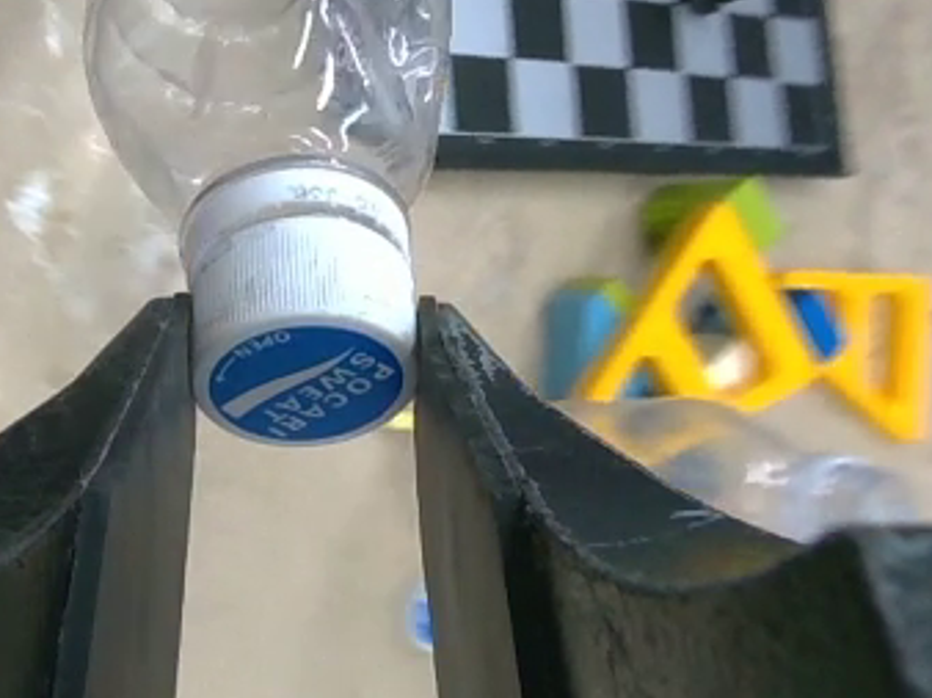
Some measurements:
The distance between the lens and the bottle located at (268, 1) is 16 centimeters.
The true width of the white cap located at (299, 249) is 3 centimeters.
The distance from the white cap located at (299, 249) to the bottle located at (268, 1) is 4 centimeters.
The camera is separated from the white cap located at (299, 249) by 14 centimeters.
